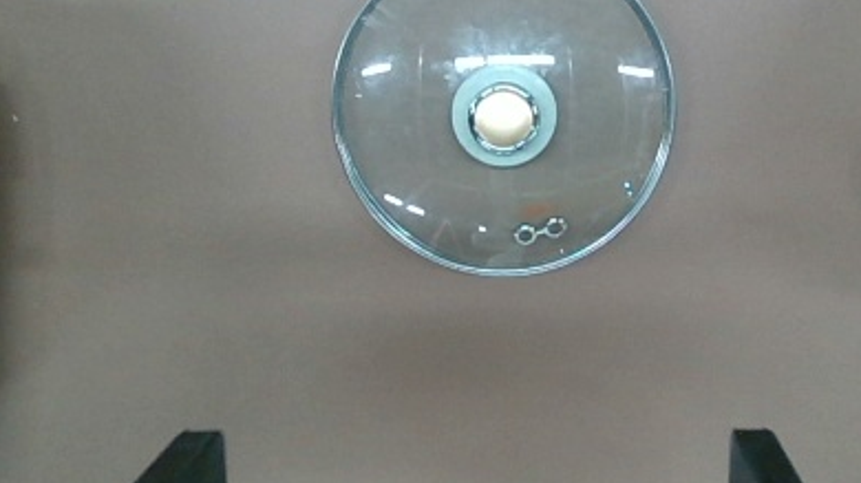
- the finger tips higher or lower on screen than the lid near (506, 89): lower
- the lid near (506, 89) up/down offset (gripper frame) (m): 0.052 up
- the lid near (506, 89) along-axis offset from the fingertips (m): 0.394
